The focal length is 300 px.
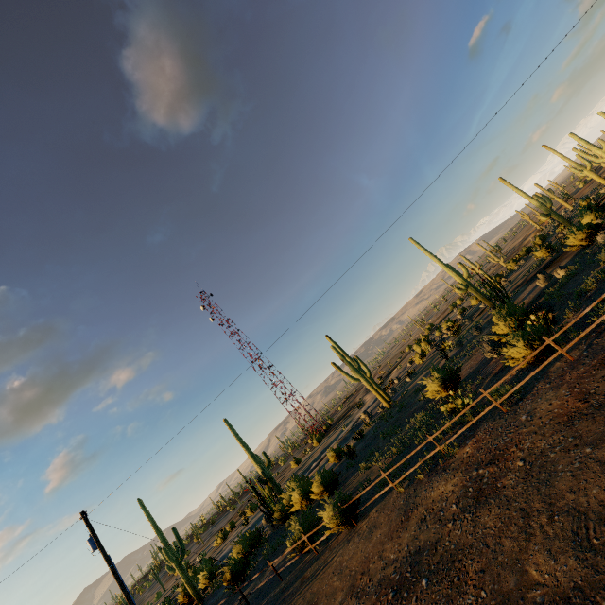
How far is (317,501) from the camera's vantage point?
20.9m

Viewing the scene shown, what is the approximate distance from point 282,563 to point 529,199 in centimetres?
3763

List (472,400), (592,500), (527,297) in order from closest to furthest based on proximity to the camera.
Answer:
(592,500) → (472,400) → (527,297)

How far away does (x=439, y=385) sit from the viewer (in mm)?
17047

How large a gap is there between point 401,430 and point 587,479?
1502cm

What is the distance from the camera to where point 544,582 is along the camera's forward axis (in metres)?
4.43

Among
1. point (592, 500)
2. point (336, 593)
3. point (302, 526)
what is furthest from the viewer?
point (302, 526)

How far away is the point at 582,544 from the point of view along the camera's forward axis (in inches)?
175

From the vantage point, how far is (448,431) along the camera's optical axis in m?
12.4

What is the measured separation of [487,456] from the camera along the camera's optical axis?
8.71m

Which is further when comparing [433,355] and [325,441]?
[325,441]

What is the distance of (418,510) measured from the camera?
9289 mm

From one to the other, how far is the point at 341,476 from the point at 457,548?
1638cm

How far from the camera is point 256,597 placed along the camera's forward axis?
1462 cm

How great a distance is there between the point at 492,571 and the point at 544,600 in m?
1.20

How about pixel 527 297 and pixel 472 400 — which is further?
pixel 527 297

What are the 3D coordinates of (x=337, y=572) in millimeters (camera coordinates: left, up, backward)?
(-1208, -9194, -10305)

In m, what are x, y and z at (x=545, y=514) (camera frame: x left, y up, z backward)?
(-4.33, -3.77, -5.38)

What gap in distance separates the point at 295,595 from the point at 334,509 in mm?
3155

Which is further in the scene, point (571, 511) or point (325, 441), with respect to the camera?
point (325, 441)

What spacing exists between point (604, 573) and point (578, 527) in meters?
0.89

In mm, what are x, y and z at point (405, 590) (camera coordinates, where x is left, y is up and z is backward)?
(-2291, -6430, -6758)

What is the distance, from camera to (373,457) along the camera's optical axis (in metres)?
19.6
